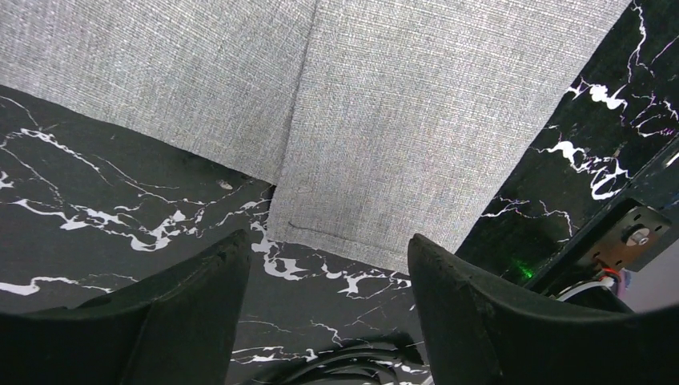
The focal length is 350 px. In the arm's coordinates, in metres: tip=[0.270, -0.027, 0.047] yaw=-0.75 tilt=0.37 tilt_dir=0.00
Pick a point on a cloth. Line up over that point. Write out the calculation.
Cloth: pixel (375, 102)
Spot straight below the gripper: (311, 195)
Error right in the picture ≈ 0.031 m
Error up in the picture ≈ 0.045 m
Picture right, in the arm's axes = (cos(yaw), sin(yaw)) = (cos(-0.75), sin(-0.75)) = (0.732, -0.682)
Picture up, in the arm's axes = (-sin(yaw), cos(yaw)) = (0.682, 0.732)
Move = error right · picture right + error up · picture up = 0.031 · (0.732, -0.682) + 0.045 · (0.682, 0.732) = (0.053, 0.012) m
Target = tip + move = (0.270, -0.027) + (0.053, 0.012) = (0.323, -0.015) m
Length of the move = √(0.053² + 0.012²) = 0.054 m
Lined up before the move (within 0.02 m)? 0.054 ≥ 0.02, so no
